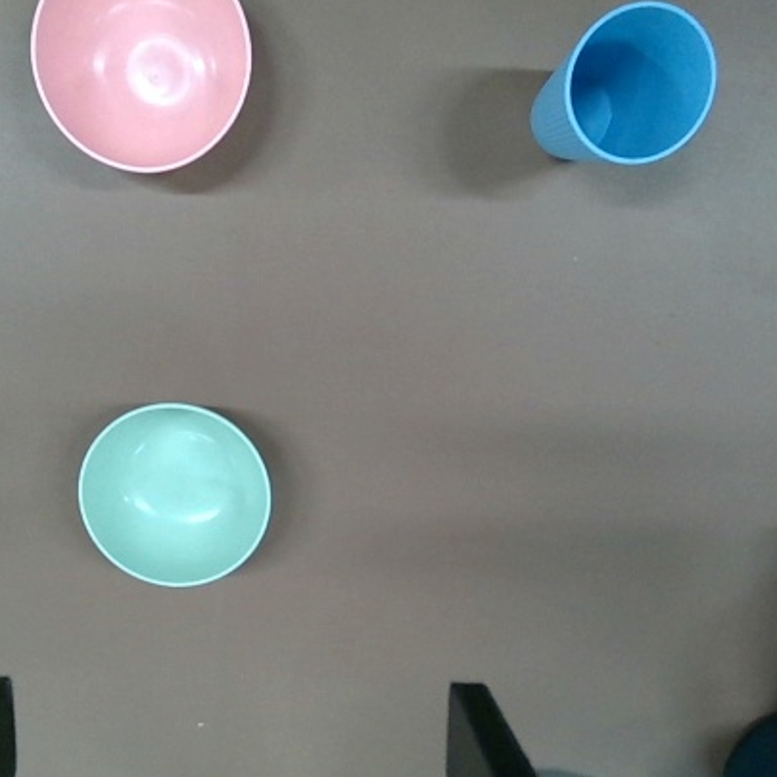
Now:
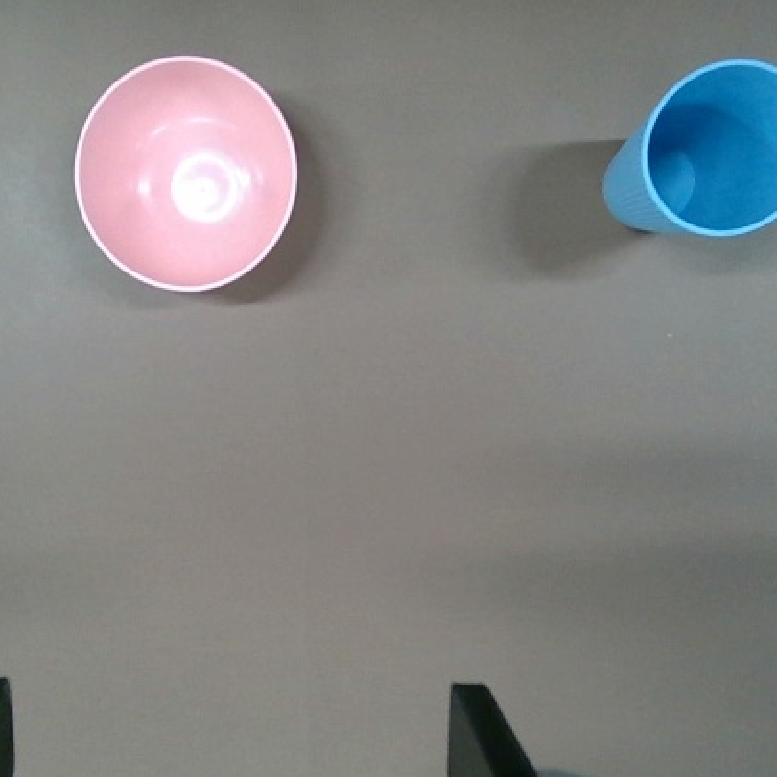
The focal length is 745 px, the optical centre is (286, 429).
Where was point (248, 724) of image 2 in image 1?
[167, 593]
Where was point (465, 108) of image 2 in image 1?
[413, 22]
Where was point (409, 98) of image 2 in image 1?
[362, 7]
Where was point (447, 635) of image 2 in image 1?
[356, 519]
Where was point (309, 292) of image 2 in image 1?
[253, 187]
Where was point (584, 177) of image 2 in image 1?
[515, 102]
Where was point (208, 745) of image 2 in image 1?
[127, 612]
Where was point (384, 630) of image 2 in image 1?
[299, 511]
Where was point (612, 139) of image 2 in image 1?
[542, 69]
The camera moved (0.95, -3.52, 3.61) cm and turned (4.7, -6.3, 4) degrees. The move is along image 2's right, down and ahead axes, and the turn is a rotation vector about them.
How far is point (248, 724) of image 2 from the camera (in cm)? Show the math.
Match in image 1: (167, 593)
Lens distortion: small
Without the rotation = (167, 593) rotated by (-4.7, 6.3, -4) degrees = (262, 661)
Parallax in y = 661 − 724 = -63 px
Pixels from centre = 661 − 429 = 232 px
Depth = (focal length × move down − pixels from centre × move ahead) ÷ parallax = (745 × (-3.52) − 232 × 3.61) ÷ (-63) = (-2622.4 − 837.52) ÷ (-63) = -3459.92 ÷ (-63) = 54.9 cm
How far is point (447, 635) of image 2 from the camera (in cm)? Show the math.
Match in image 1: (356, 519)
Lens distortion: small
Without the rotation = (356, 519) rotated by (-4.7, 6.3, -4) degrees = (450, 576)
Parallax in y = 576 − 635 = -59 px
Pixels from centre = 576 − 429 = 147 px
Depth = (focal length × move down − pixels from centre × move ahead) ÷ parallax = (745 × (-3.52) − 147 × 3.61) ÷ (-59) = (-2622.4 − 530.67) ÷ (-59) = -3153.07 ÷ (-59) = 53.4 cm
